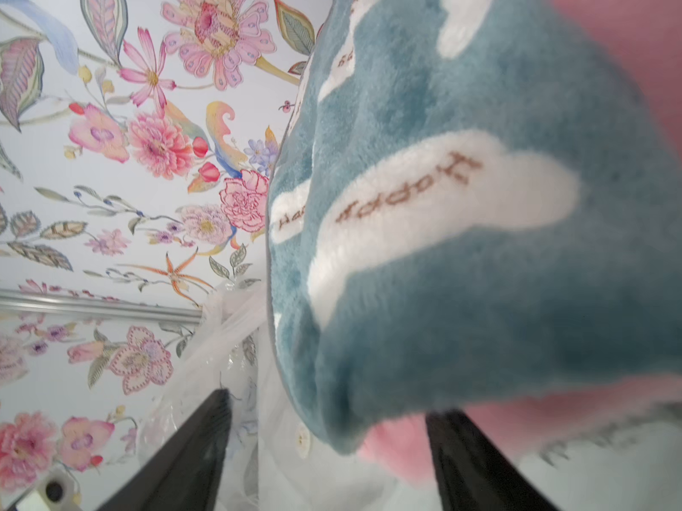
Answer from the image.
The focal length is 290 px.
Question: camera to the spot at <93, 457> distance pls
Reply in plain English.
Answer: Looking through the camera, the spot at <93, 457> is about 60.3 cm away.

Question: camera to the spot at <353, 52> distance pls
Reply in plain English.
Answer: Looking through the camera, the spot at <353, 52> is about 17.3 cm away.

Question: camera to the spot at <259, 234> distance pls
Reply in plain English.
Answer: Looking through the camera, the spot at <259, 234> is about 68.1 cm away.

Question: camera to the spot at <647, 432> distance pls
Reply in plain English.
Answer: Looking through the camera, the spot at <647, 432> is about 18.4 cm away.

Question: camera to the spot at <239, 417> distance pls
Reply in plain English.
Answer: Looking through the camera, the spot at <239, 417> is about 78.1 cm away.

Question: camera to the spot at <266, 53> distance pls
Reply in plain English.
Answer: Looking through the camera, the spot at <266, 53> is about 42.0 cm away.

